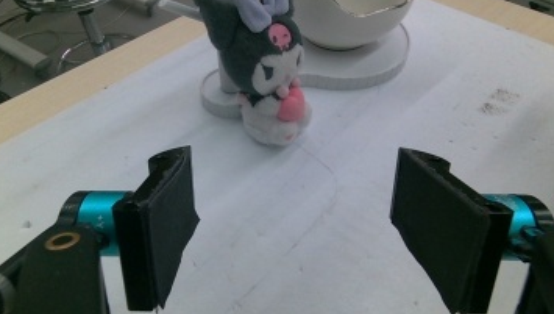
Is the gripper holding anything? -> No, there is nothing between the gripper's jaws.
Compared with the spot at pixel column 58, row 183, is the spot at pixel column 404, row 167 closer to the camera? -> yes
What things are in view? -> A dark-hooded plush toy, a white bowl-like object, a grey base, a table, part of a stool and two black gripper jaws are in view.
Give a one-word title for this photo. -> Plush
distance camera the spot at pixel column 259, row 100
Use mm. -> Somewhere near 257 mm.
So how far away from us is the toy at column 266, row 64 in this picture? Use mm. -> Somewhere near 234 mm.
